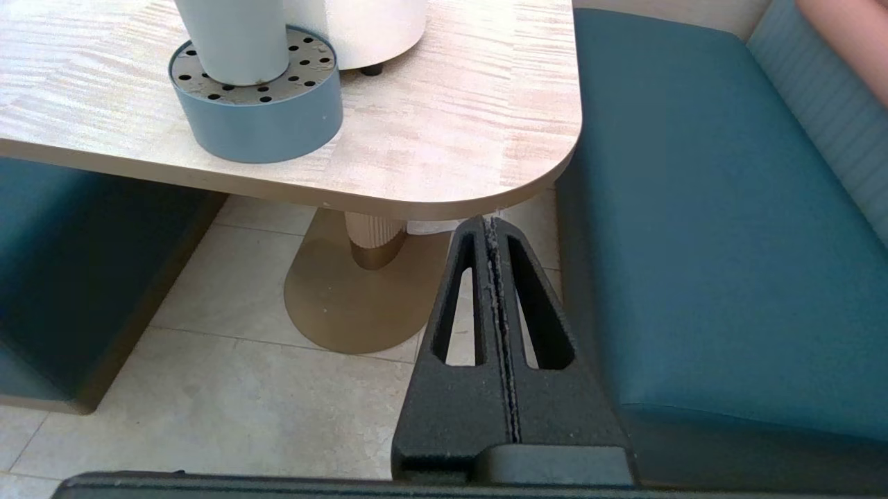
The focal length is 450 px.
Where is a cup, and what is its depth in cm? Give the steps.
Position in the image: (232, 37)
Endpoints: (193, 42), (287, 42)
Apparent span = 287 - 193 = 94 px
Actual span ≈ 6.1 cm
Depth = focal length × actual span / apparent span = 450 × 6.1 / 94 = 29.2 cm
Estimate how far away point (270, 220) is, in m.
1.255
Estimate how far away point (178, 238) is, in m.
1.065
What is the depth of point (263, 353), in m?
1.007
